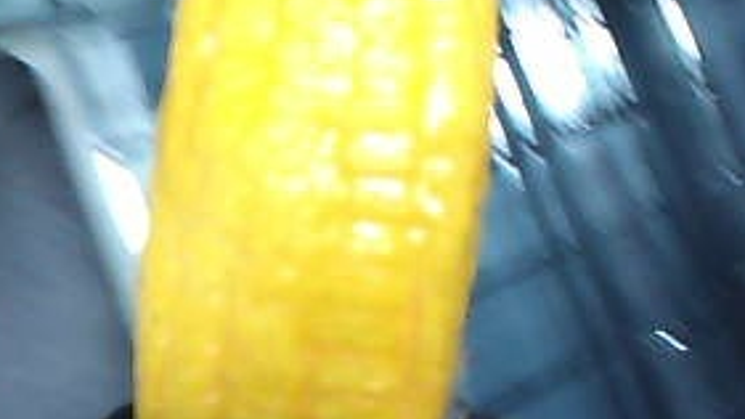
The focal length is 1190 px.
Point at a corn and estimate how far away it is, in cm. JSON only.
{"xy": [316, 192], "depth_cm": 10.3}
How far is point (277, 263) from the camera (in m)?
0.103
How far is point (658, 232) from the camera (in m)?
0.354
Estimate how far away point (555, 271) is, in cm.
33.9
